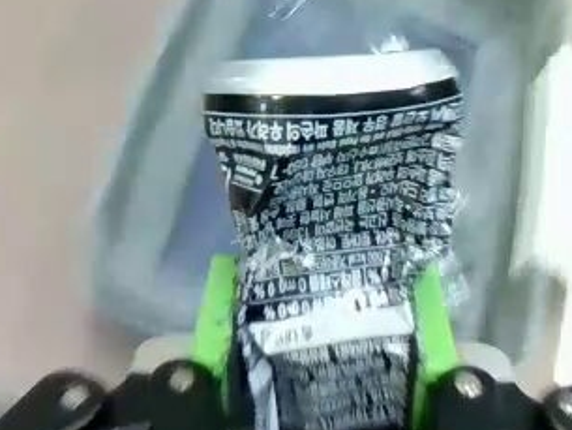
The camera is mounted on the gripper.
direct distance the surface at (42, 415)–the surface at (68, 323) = 292 mm
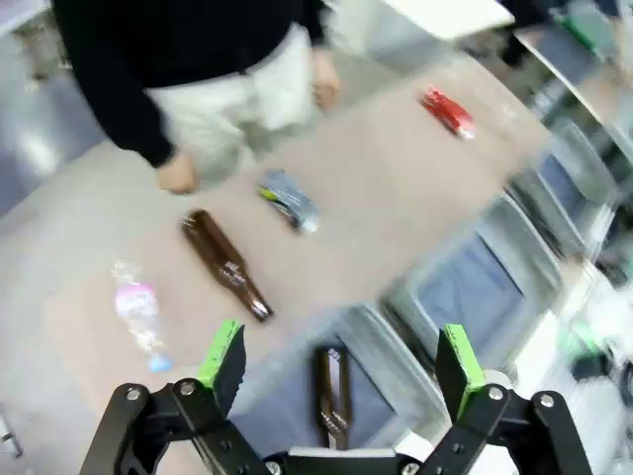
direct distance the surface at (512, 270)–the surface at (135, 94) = 730 mm
